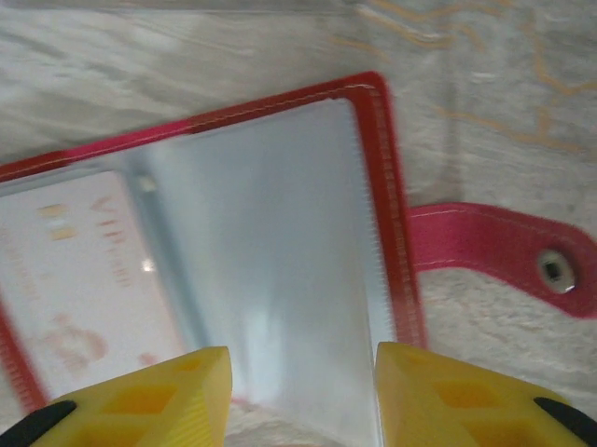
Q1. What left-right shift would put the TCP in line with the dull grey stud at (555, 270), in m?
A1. 0.05 metres right, approximately.

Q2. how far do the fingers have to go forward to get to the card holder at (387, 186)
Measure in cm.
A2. Around 3 centimetres forward.

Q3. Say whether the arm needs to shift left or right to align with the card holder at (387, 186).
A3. Right, no doubt.

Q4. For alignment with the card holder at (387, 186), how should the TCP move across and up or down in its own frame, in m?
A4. It's 0.03 metres right and 0.04 metres up in the gripper's frame.

